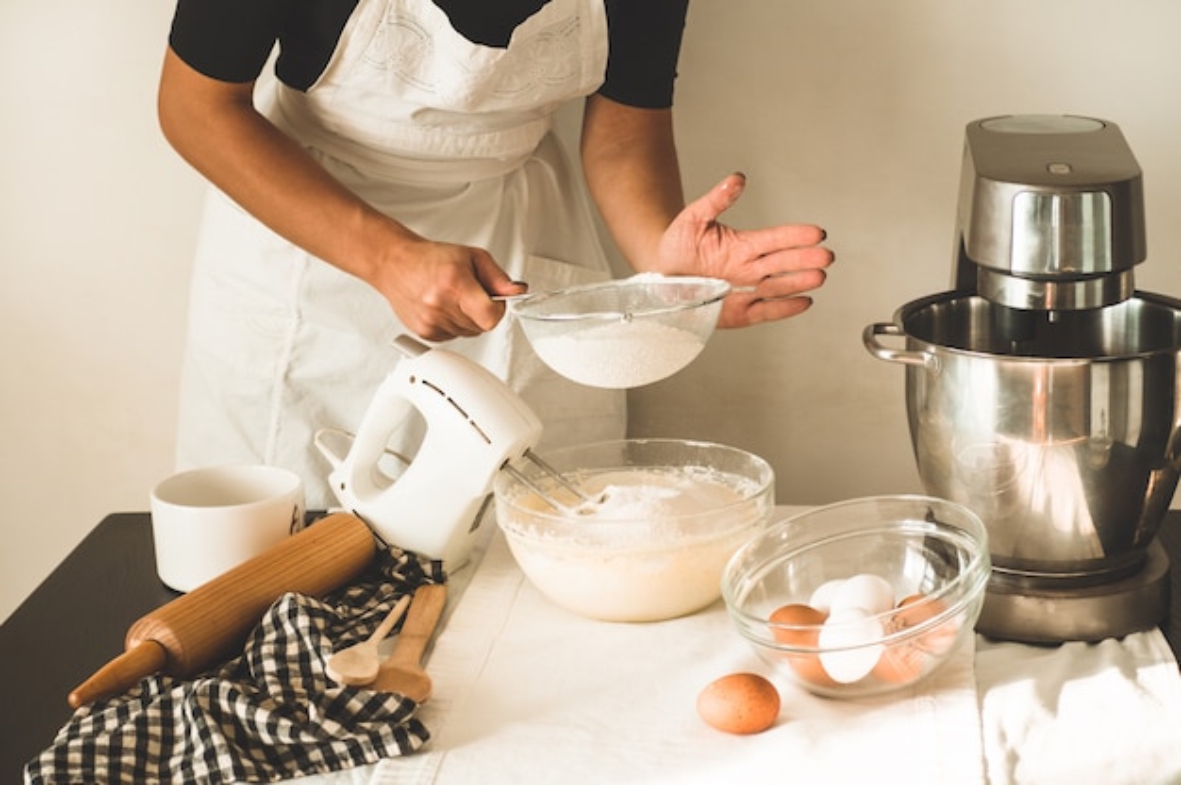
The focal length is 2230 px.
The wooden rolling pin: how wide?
~0.04 m
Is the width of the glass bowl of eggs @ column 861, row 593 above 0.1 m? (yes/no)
yes
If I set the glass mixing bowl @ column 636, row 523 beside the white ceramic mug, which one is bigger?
the glass mixing bowl
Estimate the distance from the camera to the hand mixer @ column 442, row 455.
~1.73 m
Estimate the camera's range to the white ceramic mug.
~1.71 m
